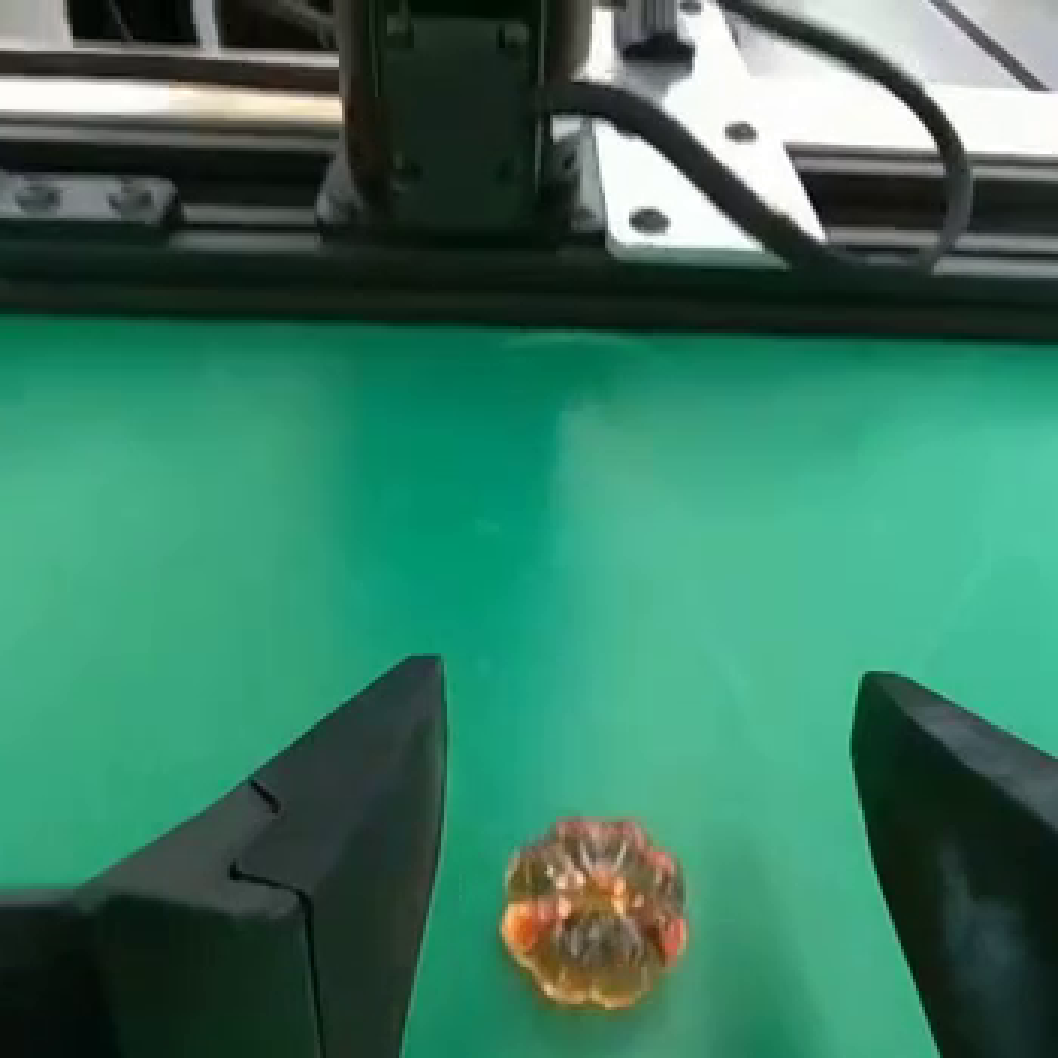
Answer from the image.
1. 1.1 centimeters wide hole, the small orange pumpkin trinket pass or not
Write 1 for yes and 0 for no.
0
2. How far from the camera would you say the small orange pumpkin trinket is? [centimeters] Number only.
11.8
